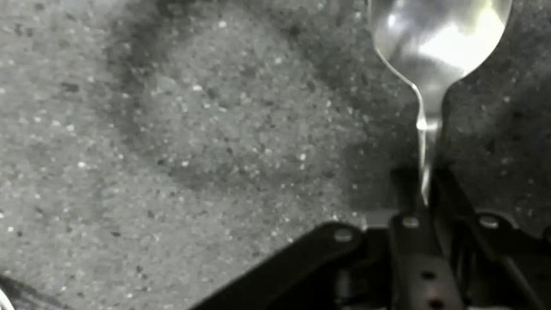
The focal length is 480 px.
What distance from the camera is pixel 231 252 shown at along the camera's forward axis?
0.19 m

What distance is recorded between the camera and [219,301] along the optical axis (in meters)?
0.10

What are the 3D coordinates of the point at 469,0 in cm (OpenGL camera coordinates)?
(5.4, 4.3, -12.7)

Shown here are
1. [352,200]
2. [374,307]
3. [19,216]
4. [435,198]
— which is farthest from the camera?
[19,216]

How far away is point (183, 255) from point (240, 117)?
0.221 feet

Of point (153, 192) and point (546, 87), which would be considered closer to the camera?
point (546, 87)

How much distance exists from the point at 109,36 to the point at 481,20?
112mm

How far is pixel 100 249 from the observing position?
0.20 metres

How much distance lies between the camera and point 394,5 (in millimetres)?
133

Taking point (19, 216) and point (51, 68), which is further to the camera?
point (19, 216)

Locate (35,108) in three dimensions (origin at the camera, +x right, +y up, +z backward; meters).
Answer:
(-0.079, 0.016, -0.170)

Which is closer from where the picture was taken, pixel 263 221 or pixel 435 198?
pixel 435 198

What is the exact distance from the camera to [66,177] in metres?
0.18

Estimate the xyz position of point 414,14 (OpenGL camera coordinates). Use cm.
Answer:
(4.0, 4.0, -13.3)

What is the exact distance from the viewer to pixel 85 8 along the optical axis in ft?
0.49

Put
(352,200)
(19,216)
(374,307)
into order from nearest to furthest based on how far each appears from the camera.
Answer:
(374,307) < (352,200) < (19,216)

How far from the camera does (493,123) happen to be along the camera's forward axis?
0.502ft

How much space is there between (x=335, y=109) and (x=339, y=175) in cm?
2.6

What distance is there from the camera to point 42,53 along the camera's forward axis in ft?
0.53

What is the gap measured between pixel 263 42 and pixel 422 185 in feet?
0.23

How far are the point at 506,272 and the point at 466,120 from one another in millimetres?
71

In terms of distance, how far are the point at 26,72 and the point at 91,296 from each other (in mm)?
100

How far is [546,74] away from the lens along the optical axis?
143mm
